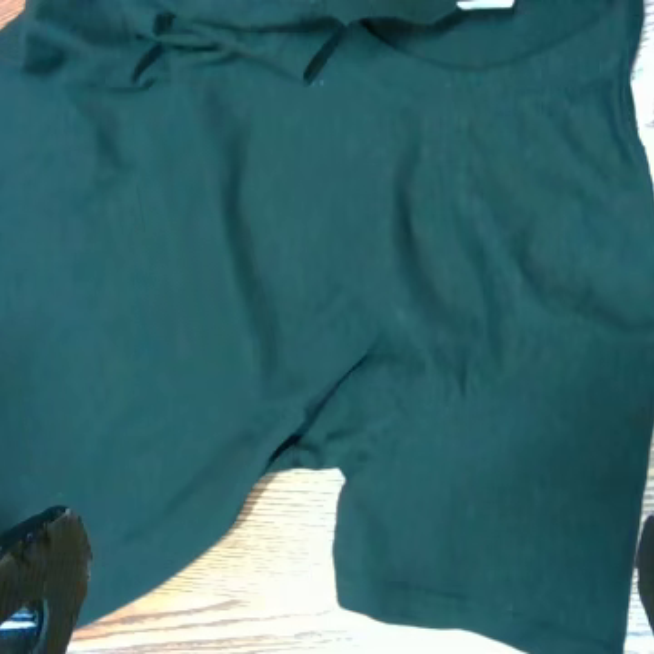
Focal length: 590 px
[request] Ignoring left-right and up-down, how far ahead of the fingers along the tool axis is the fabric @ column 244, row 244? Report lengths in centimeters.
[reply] Approx. 29.2 centimeters.
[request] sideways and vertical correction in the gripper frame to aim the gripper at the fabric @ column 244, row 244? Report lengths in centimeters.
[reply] You'd move 7.7 centimeters to the left and 3.9 centimeters down.
